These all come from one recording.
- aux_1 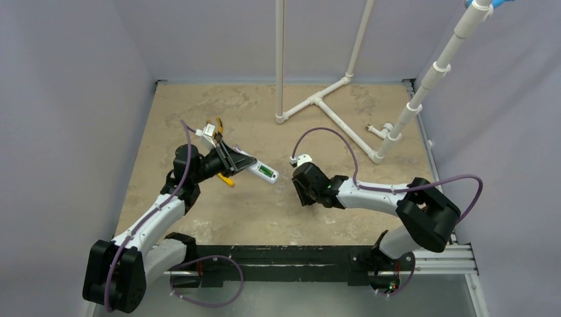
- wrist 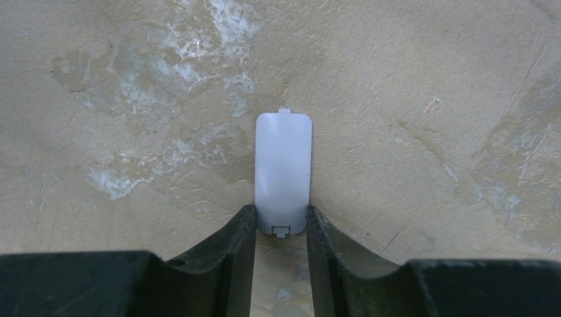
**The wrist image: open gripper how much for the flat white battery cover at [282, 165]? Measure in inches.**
1.1in.

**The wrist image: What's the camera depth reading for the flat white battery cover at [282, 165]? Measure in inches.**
5.6in.

